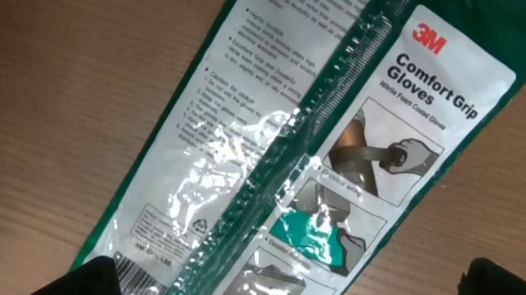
What tool-frame translation puts the tip on the package at (x=399, y=11)? Give it in inches. Answer in a sentence. -> Expressed in the hand's own frame, the displacement to the package at (x=399, y=11) is 2.0 in right, 1.7 in up and 4.5 in forward.
In the gripper frame, where vertically is the barcode compared with the gripper's line of pointing? Give it in inches. Answer in a sentence. -> In the gripper frame, the vertical correction needed to align with the barcode is 4.0 in down.
Looking down the gripper's axis, how far ahead of the tips is the barcode? Give it in inches. Answer in a sentence. -> Moving straight along its axis, the tool tip reaches the level of the barcode after 3.6 in.
Left of the end effector or right of it, where's the barcode? Answer in a sentence. -> In this image, the barcode sits on the gripper's left.
